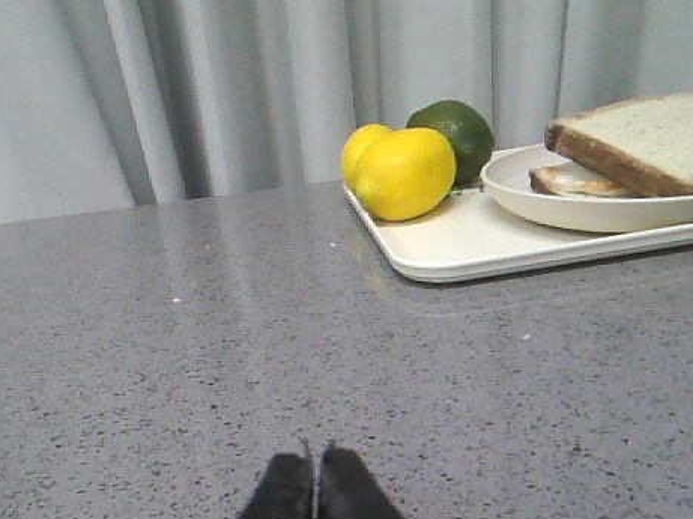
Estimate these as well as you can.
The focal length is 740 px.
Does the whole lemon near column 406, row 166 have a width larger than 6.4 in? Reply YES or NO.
NO
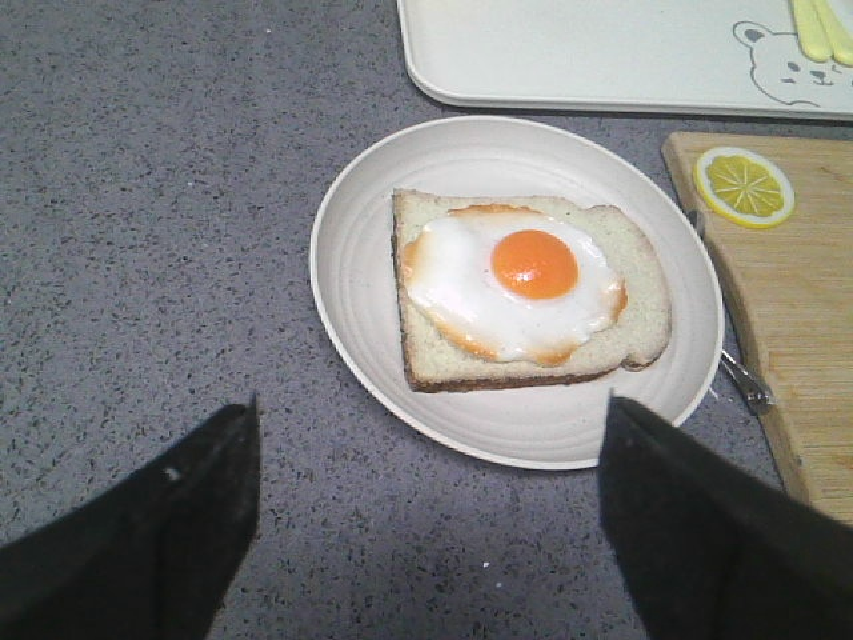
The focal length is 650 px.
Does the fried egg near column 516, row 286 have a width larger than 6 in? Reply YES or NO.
NO
